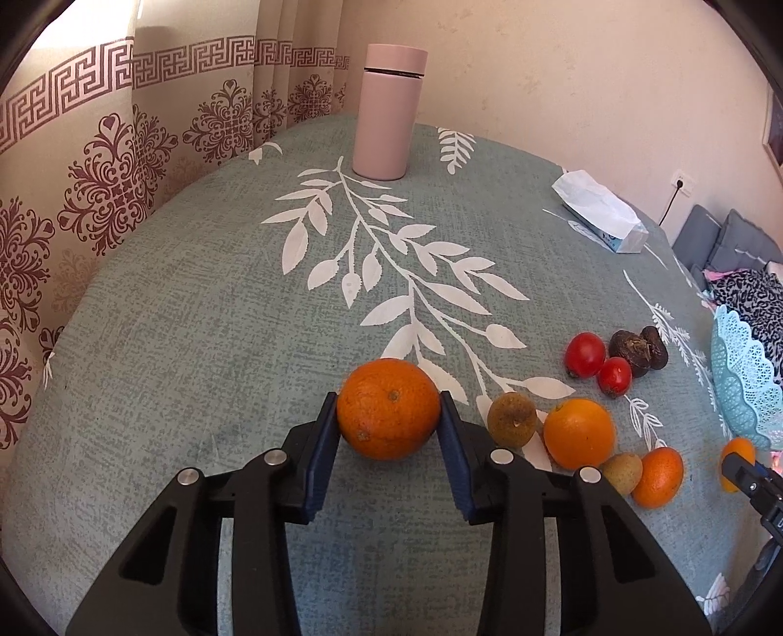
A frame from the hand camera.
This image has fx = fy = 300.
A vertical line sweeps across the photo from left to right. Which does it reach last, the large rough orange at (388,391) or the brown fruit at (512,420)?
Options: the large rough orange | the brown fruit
the brown fruit
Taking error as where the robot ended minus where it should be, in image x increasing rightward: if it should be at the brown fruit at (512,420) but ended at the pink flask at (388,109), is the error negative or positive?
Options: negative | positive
negative
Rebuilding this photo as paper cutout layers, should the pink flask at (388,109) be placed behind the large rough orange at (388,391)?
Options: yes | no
yes
